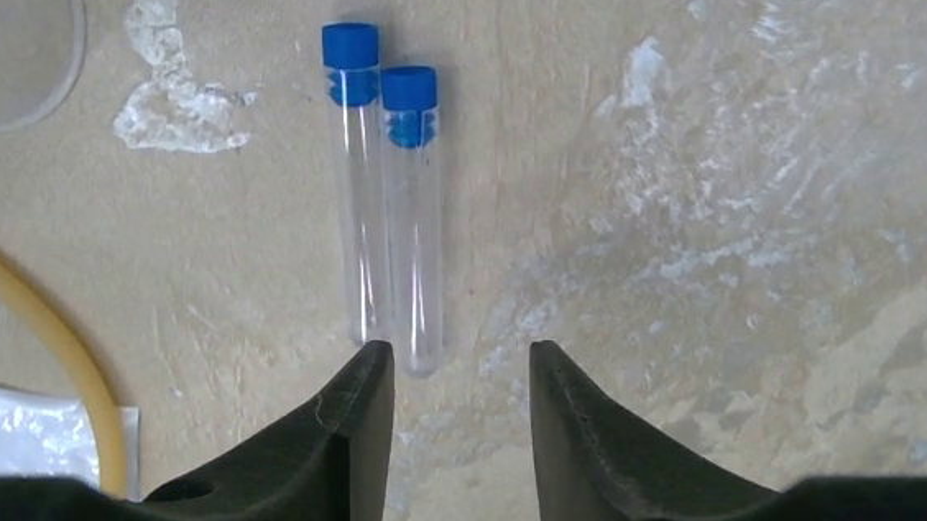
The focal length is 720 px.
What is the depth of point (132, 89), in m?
0.172
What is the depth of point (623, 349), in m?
0.203
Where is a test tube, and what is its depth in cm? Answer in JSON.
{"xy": [410, 82], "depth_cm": 16.0}
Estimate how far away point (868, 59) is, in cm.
16.5
